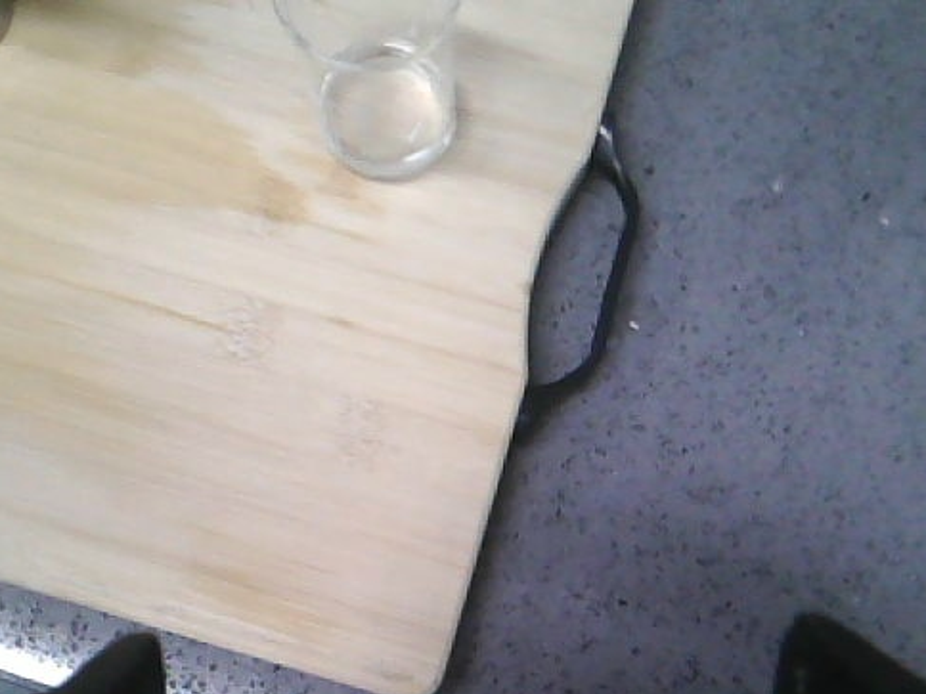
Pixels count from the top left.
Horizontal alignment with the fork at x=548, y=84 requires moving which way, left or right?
No fork visible
